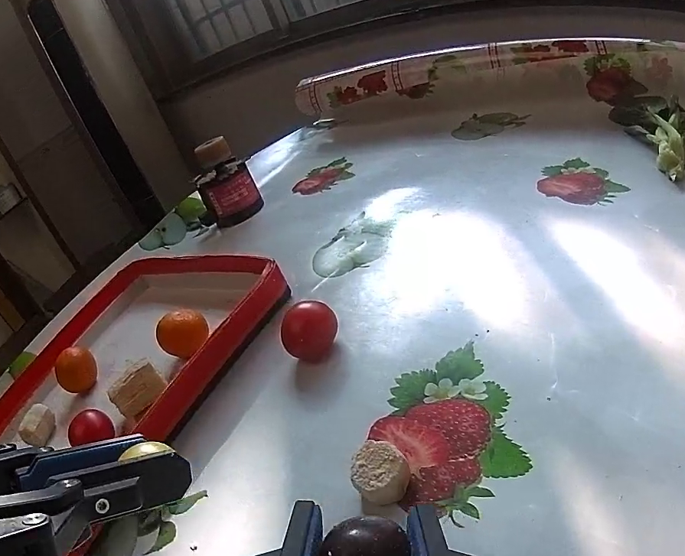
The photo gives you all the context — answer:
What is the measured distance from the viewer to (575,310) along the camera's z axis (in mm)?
232

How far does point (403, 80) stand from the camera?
1.822 feet

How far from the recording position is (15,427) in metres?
0.33

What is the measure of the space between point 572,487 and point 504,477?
0.03 meters

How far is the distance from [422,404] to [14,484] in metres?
0.19

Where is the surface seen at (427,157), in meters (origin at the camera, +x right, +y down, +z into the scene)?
(0.085, -0.128, 0.475)

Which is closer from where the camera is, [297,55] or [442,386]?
[442,386]

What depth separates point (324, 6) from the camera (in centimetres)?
163.8

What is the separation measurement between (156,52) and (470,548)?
7.653 feet

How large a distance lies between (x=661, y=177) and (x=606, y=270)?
6.03 inches

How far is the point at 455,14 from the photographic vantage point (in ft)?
4.00

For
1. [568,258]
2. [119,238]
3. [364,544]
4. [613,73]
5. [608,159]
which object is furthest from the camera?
[119,238]

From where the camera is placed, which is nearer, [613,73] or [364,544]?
[364,544]

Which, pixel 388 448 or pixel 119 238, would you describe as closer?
pixel 388 448

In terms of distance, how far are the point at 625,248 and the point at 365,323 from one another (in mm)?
173

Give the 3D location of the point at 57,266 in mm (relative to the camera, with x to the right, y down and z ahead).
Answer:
(-1312, -127, 1910)

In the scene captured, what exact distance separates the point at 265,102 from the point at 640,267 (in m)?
1.78

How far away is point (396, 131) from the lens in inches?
22.85

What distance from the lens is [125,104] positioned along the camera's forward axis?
1.79 meters

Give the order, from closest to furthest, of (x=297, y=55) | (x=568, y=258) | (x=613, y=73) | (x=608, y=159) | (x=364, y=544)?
(x=364, y=544) → (x=568, y=258) → (x=608, y=159) → (x=613, y=73) → (x=297, y=55)

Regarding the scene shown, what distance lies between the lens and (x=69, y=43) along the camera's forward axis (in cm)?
152.8

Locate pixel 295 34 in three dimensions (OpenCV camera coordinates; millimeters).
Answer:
(-185, -963, 1655)

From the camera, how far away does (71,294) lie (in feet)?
4.97
